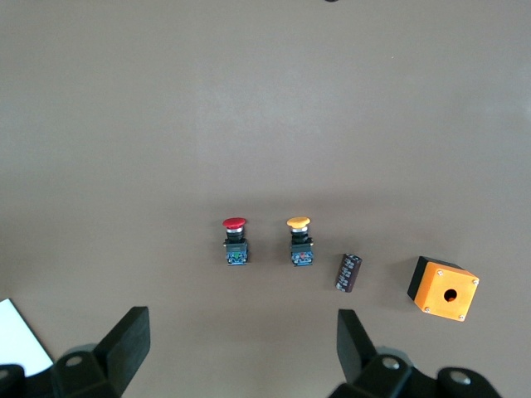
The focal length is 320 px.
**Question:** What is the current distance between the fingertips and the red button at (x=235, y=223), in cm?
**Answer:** 37.8 centimeters.

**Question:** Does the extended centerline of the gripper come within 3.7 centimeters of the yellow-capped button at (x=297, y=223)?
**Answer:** No.

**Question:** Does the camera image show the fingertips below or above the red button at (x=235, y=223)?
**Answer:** Below.

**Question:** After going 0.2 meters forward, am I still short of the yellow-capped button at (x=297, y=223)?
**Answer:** Yes.

